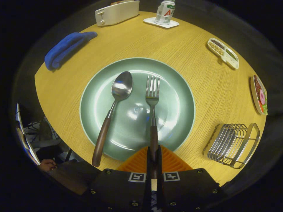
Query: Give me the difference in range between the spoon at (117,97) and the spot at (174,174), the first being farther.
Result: 4.4 inches.
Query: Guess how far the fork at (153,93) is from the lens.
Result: 6.9 inches.
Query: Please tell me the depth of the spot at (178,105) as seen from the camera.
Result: 6.7 inches.
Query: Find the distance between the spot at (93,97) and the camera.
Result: 6.7 inches.
